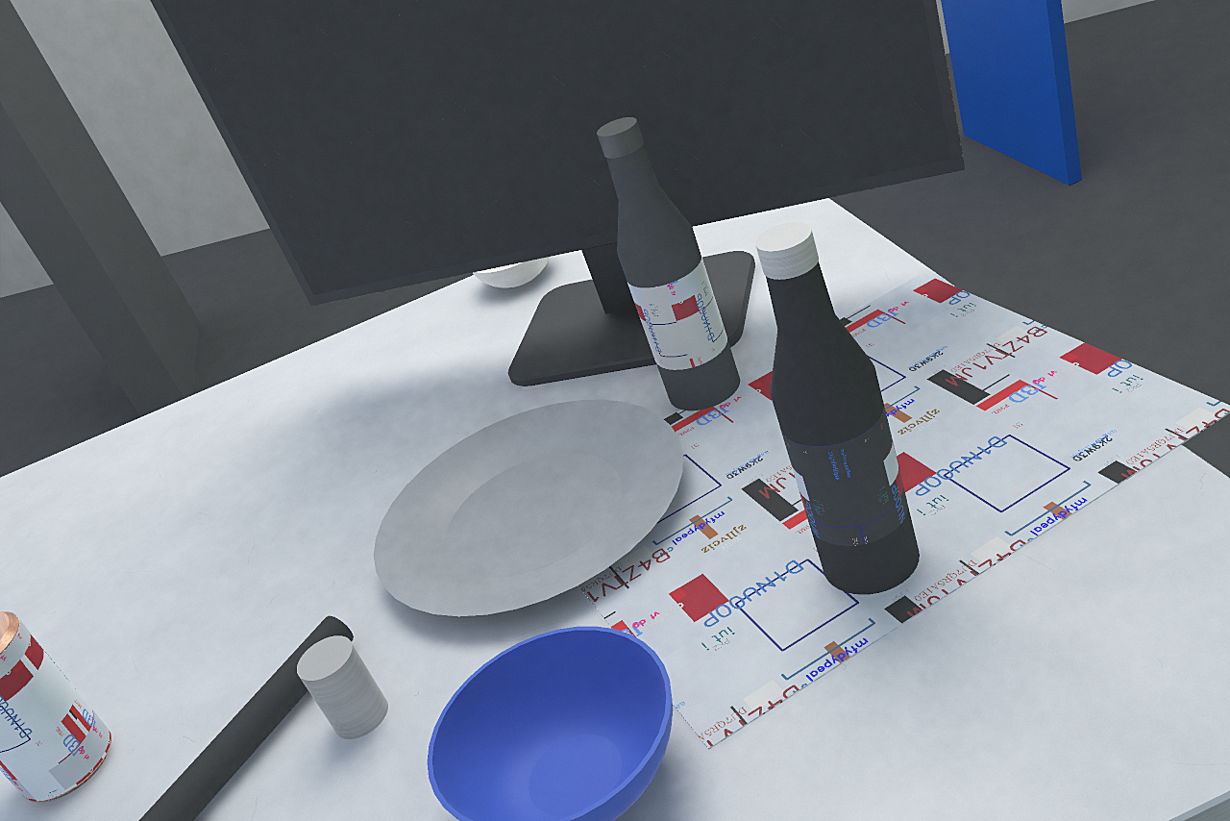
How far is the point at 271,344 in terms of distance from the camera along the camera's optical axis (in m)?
3.235

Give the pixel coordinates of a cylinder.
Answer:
[342, 686]

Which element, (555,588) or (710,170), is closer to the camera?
(555,588)

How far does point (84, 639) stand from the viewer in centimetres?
94.6

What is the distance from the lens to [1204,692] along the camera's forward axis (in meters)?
0.583

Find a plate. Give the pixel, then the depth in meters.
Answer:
(528,508), 0.890 meters

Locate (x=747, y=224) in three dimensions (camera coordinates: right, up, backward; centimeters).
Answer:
(13.3, 18.7, -118.4)

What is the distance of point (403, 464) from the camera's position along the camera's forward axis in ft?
3.319

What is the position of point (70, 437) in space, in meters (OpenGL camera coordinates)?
(-1.460, -0.073, -3.150)

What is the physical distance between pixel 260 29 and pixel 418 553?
465 mm

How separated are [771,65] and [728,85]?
0.037 meters

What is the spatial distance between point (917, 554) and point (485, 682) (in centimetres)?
27.1

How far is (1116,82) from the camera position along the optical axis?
9.499ft

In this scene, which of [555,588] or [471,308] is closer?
[555,588]

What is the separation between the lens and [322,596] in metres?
0.890

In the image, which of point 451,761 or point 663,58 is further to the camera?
point 663,58

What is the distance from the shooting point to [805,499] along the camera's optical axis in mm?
691

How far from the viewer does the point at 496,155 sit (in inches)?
39.87

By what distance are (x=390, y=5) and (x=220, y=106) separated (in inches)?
7.69
